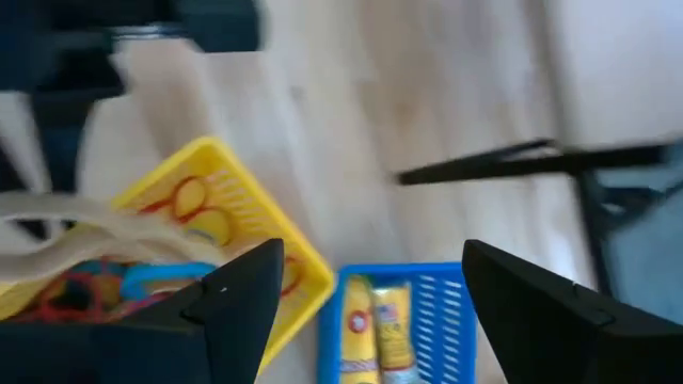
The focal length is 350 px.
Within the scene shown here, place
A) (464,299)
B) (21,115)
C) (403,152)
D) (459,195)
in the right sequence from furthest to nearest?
1. (459,195)
2. (403,152)
3. (464,299)
4. (21,115)

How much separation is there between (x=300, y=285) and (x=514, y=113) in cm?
29.2

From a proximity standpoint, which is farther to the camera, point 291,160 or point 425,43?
point 425,43

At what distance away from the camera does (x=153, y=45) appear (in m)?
0.22

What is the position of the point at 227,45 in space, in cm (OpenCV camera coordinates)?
(-4.2, -5.4, 12.7)

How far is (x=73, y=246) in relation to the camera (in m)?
0.15

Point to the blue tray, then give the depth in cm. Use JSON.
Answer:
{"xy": [433, 319], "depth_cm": 27.3}

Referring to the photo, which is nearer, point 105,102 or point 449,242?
point 105,102

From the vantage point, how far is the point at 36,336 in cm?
3.4

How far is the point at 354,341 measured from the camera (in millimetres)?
236

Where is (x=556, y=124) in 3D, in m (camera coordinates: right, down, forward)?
(0.104, -0.033, 0.166)

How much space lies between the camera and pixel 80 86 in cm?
11.1

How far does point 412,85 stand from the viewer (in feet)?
1.00

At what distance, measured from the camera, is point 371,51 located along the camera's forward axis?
28.8 cm

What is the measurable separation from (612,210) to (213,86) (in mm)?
444

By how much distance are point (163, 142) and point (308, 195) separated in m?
0.10

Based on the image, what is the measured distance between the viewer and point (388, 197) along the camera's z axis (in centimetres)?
29.1

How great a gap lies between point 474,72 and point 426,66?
6.0 cm
